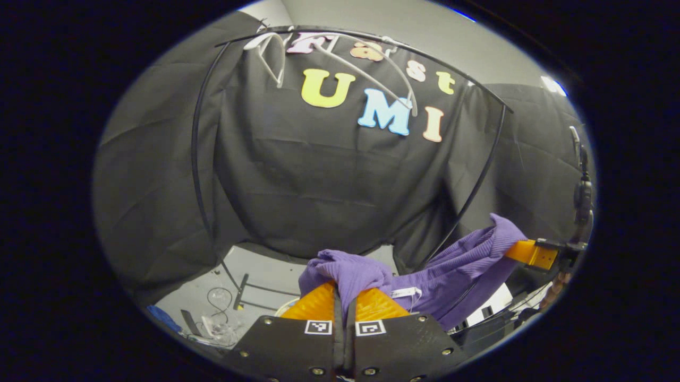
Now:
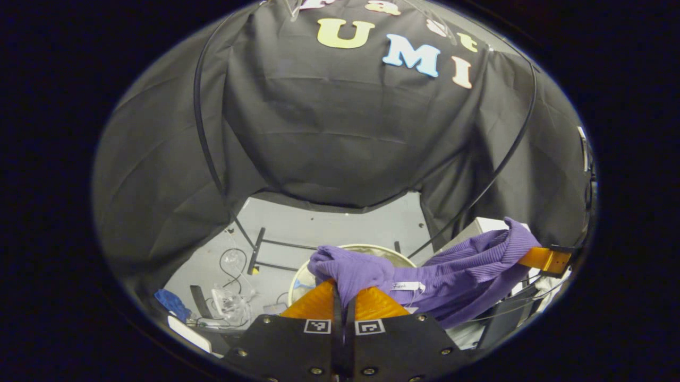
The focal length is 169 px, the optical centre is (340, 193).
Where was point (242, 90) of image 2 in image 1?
[233, 148]
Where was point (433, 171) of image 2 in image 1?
[404, 225]
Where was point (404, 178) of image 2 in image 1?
[376, 234]
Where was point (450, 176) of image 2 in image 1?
[420, 229]
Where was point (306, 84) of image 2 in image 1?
[289, 149]
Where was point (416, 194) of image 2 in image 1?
[390, 247]
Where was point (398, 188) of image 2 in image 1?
[372, 243]
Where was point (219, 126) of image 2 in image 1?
[211, 179]
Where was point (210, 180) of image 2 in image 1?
[201, 227]
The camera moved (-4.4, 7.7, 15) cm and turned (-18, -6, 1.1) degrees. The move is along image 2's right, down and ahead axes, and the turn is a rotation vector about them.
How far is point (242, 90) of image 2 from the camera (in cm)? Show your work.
Same point in image 1: (233, 148)
Lens distortion: too large to triangulate
Depth by eye ~ 67.7 cm
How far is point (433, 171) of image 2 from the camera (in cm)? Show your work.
Same point in image 1: (404, 225)
Lens distortion: too large to triangulate
Depth by eye ~ 128.4 cm
